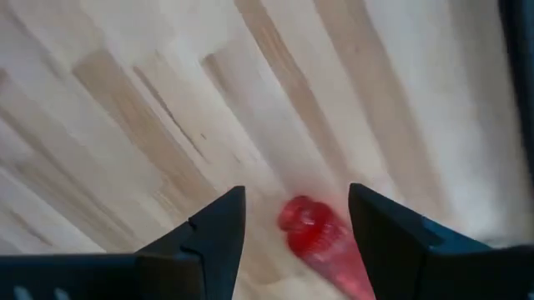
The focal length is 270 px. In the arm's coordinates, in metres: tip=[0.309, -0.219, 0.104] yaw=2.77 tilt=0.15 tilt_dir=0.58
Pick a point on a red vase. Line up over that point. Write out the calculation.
Red vase: at (321, 242)
Spot straight below the gripper: (299, 107)
Error right in the image ≈ 0.023 m
Error up in the image ≈ -0.105 m
Image right, in the arm's axes = (cos(yaw), sin(yaw)) = (cos(2.77), sin(2.77)) = (-0.932, 0.363)
Image up, in the arm's axes = (-sin(yaw), cos(yaw)) = (-0.363, -0.932)
Move = error right × image right + error up × image up = 0.023 × (-0.932, 0.363) + (-0.105) × (-0.363, -0.932) = (0.017, 0.106) m
New position = tip + move = (0.309, -0.219) + (0.017, 0.106) = (0.326, -0.113) m
Distance to move = √(0.017² + 0.106²) = 0.107 m
Lined up to begin with (within 0.02 m)? 0.107 ≥ 0.02, so no
